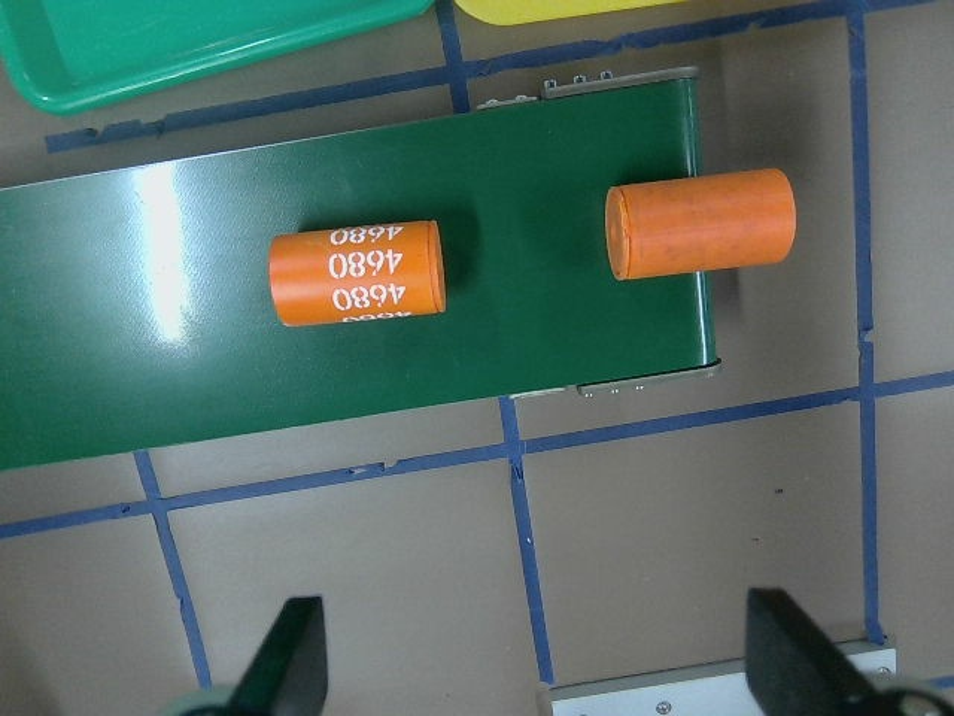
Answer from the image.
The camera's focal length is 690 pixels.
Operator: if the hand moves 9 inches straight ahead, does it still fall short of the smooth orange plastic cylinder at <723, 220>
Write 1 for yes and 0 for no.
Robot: 0
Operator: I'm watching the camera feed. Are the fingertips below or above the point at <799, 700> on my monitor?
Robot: above
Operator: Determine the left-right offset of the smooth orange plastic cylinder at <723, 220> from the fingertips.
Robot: 0.10 metres to the right
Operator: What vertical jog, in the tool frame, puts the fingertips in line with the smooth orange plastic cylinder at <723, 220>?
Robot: 0.10 metres up
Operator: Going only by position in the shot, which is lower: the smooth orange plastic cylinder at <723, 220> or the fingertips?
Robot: the fingertips
